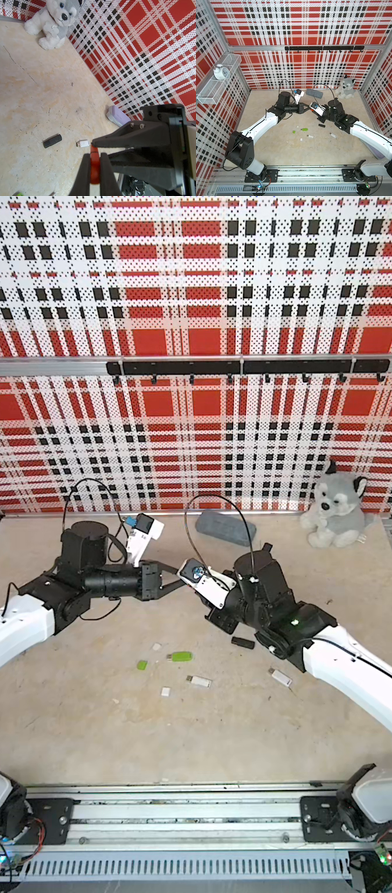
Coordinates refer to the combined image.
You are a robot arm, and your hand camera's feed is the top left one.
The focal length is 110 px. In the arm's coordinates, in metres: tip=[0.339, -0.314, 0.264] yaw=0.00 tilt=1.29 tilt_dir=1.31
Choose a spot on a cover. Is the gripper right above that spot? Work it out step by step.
Cover: pixel (95, 169)
Going straight down, the gripper lands at: (16, 183)
Error right in the picture ≈ -0.007 m (as if seen from straight overhead; perspective puts the point's pixel right of the landing spot)
Error up in the picture ≈ -0.009 m (as if seen from straight overhead; perspective puts the point's pixel above the landing spot)
Picture right, in the arm's axes = (cos(yaw), sin(yaw)) = (cos(0.00), sin(0.00)) = (1.000, 0.000)
Picture up, in the arm's axes = (-sin(yaw), cos(yaw)) = (0.000, 1.000)
Move = error right × picture right + error up × picture up = -0.007 × (1.000, 0.000) + (-0.009) × (0.000, 1.000) = (-0.007, -0.009) m
Target = tip + move = (0.339, -0.314) + (-0.007, -0.009) = (0.332, -0.323) m
Distance to move = √((-0.007)² + (-0.009)²) = 0.011 m
Lined up (within 0.02 m)? 0.011 < 0.02, so yes
